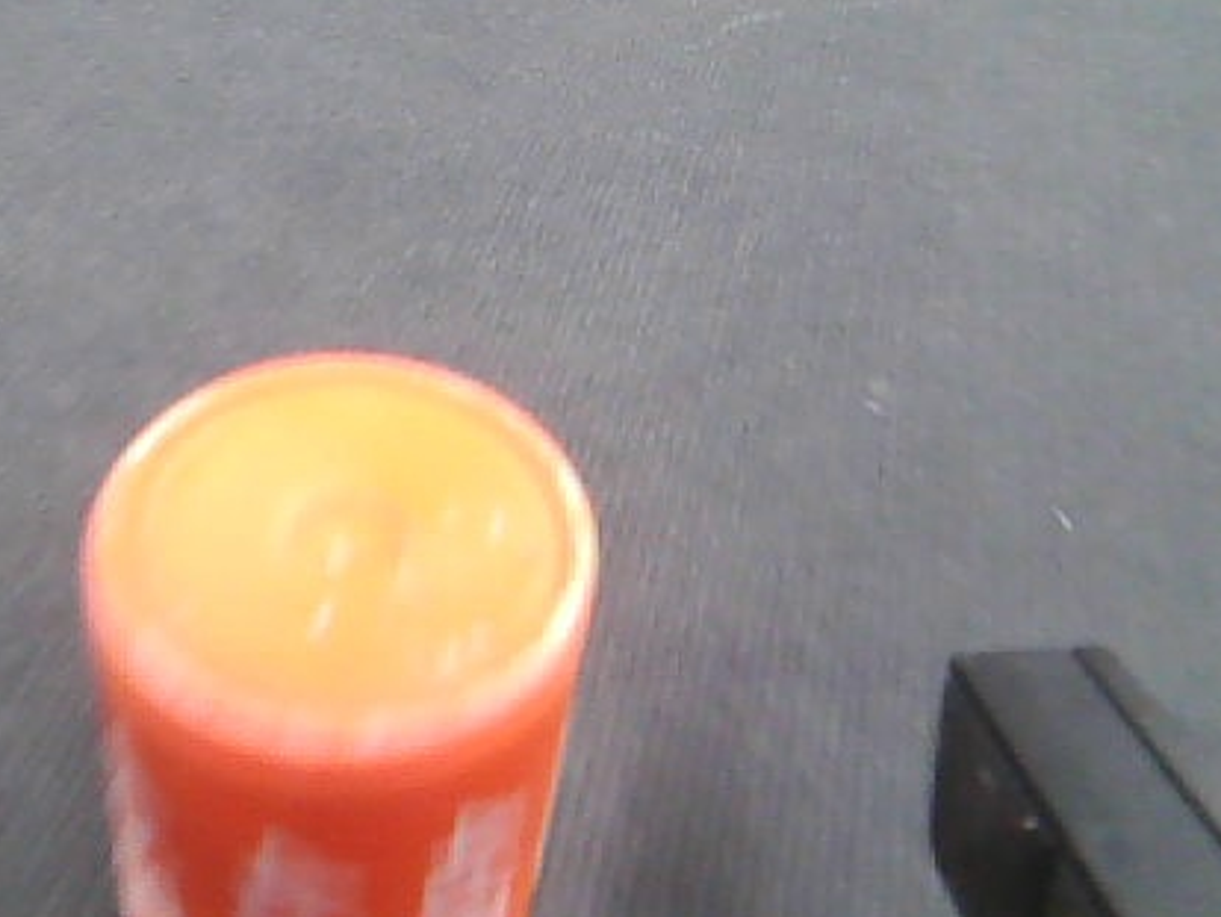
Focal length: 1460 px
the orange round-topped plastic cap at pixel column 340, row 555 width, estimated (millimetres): 43
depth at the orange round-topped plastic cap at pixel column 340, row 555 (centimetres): 12.8
